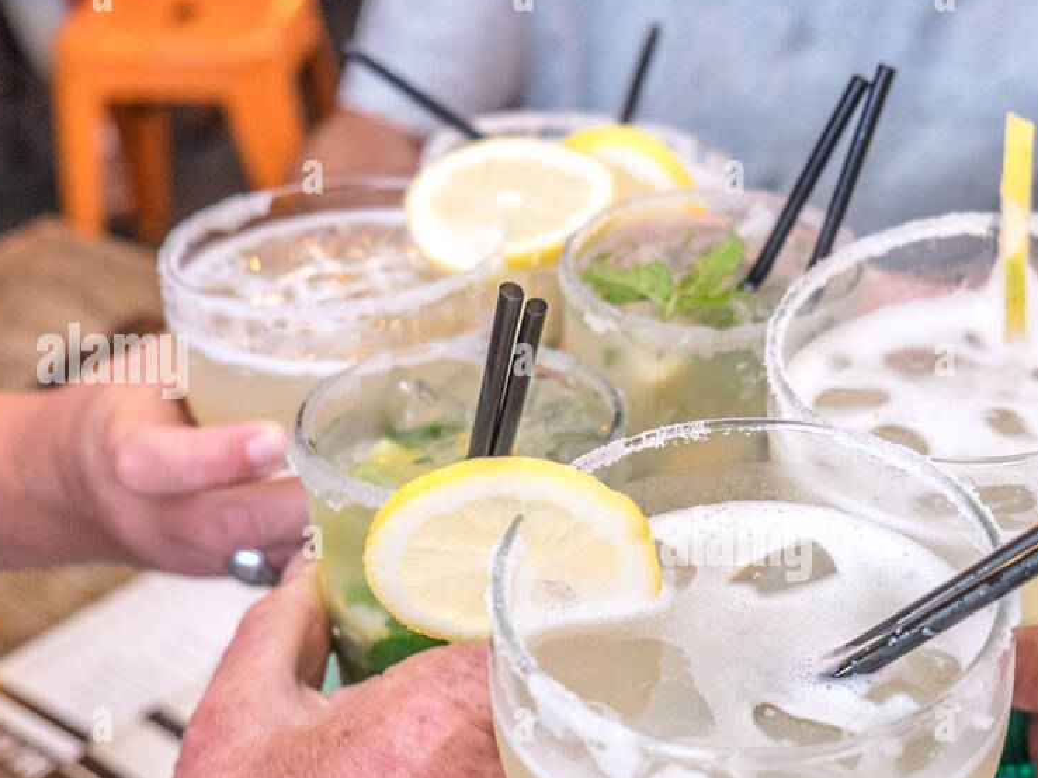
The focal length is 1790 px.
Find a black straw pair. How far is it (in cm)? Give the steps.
Pixel: (506, 371)
Endpoints: (488, 454), (523, 291)
Size in pixels = √((523 - 488)² + (454 - 291)²) = 167 px
Actual size ≈ 4.1 cm
Distance from the camera = focal length × actual size / size in pixels = 1790 × 4.1 / 167 = 43.9 cm
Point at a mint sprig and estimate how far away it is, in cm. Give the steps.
Pixel: (673, 291)
Endpoints: (585, 282), (735, 282)
Size in pixels = 735 - 585 = 150 px
Actual size ≈ 4.4 cm
Distance from the camera = focal length × actual size / size in pixels = 1790 × 4.4 / 150 = 52.5 cm
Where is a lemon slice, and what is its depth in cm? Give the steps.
Pixel: (468, 532)
Endpoints: (363, 554), (646, 528)
Size in pixels = √((646 - 363)² + (554 - 528)²) = 284 px
Actual size ≈ 6.5 cm
Distance from the camera = focal length × actual size / size in pixels = 1790 × 6.5 / 284 = 41.0 cm
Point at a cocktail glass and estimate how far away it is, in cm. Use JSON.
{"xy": [747, 709], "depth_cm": 39.2}
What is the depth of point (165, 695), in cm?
65.6
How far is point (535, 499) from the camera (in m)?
0.40
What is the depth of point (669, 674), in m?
0.40
